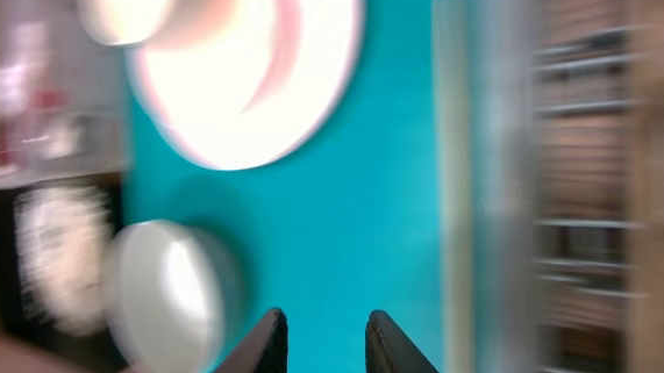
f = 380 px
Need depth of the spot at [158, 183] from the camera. Approximately 0.333 meters.
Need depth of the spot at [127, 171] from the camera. Approximately 0.348 meters.
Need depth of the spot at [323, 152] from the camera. Approximately 0.253 meters.
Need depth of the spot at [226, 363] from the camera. Approximately 0.065 meters.
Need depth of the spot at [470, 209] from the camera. Approximately 0.209 meters.
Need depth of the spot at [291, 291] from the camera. Approximately 0.270 meters.
